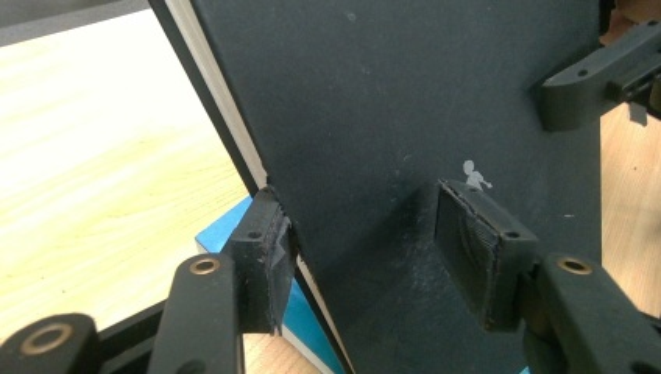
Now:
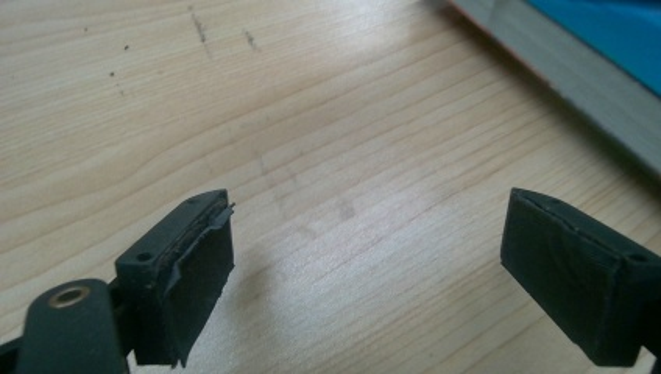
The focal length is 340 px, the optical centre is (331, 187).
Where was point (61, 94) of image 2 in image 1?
out of view
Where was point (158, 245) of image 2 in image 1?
on the gripper
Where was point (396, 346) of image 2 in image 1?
out of view
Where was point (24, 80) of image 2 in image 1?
out of view
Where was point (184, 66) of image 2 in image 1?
out of view
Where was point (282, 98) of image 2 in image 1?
out of view
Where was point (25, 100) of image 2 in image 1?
out of view
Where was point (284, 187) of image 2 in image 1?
out of view
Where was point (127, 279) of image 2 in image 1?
on the gripper
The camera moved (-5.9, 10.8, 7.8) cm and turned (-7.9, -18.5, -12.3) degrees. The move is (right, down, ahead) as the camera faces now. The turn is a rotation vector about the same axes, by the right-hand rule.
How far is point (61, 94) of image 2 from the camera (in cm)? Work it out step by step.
Same point in image 1: out of view, so can't triangulate
Depth by eye ≈ 15.1 cm
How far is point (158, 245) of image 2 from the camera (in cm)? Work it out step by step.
Same point in image 1: it moves with the camera, so can't triangulate
Depth by eye ≈ 6.6 cm
